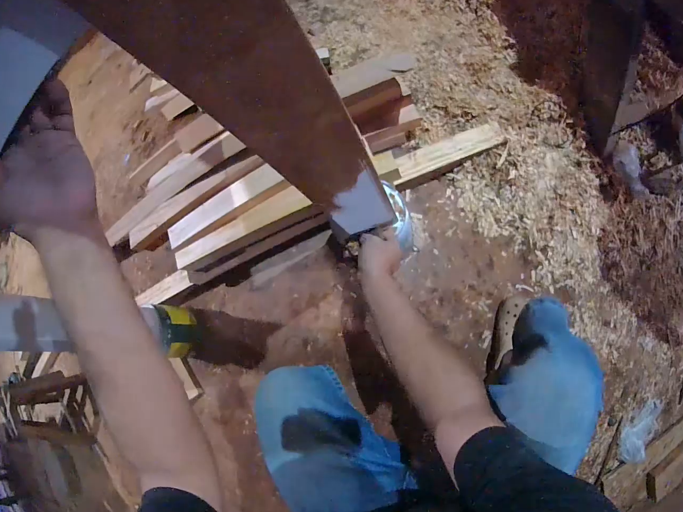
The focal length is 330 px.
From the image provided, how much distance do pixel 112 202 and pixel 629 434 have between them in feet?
7.046

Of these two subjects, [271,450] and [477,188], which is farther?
[477,188]

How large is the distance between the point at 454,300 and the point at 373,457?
476 millimetres

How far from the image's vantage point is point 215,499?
9.02 inches

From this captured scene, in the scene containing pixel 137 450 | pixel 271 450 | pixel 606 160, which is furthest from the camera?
pixel 606 160

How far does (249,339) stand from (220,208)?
38.7 centimetres

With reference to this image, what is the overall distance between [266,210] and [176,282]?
0.405 metres

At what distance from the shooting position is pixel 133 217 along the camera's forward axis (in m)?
0.917

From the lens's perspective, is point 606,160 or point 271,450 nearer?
point 271,450

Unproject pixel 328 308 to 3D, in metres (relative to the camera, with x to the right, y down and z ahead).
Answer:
(-0.035, 0.141, 0.863)

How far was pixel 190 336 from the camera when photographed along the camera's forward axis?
1.015 m

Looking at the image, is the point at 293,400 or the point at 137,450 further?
the point at 293,400

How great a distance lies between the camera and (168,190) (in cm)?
85.2

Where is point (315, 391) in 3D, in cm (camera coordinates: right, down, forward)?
(-4.3, 22.3, 50.5)

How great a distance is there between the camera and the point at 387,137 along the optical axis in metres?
0.813

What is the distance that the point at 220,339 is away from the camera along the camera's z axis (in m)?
0.962

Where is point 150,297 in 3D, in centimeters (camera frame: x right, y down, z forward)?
(-64.9, 13.5, 96.8)

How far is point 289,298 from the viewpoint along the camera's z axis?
907 mm

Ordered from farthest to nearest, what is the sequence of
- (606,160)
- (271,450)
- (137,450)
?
(606,160) > (271,450) > (137,450)

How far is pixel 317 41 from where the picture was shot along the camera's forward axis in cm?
108.5

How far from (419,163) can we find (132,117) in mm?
1487

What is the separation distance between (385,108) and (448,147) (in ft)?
0.642

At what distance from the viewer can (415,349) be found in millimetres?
419
